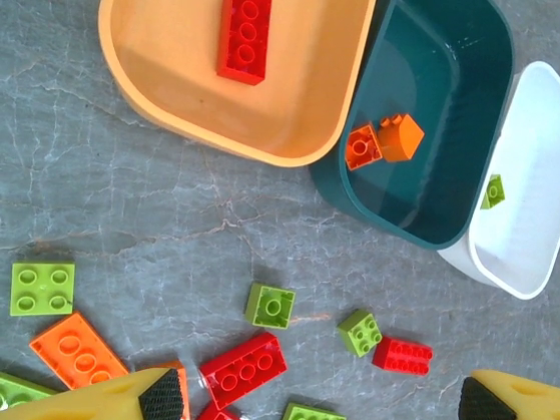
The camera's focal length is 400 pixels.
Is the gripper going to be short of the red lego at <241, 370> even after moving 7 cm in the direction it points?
Yes.
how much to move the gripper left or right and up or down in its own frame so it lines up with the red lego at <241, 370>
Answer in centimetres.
The alignment correction needed for the red lego at <241, 370> in the gripper frame is 6.2 cm to the left and 15.5 cm down.
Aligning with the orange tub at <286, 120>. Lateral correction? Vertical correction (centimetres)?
About 3.0 cm to the left and 1.9 cm up.
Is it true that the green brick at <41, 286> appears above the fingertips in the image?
Yes.
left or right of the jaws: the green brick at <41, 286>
I'm going with left.
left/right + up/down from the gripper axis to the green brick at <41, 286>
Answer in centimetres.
To line the gripper up with the green brick at <41, 286> in its own frame, it should move 17.0 cm to the left and 5.6 cm down.
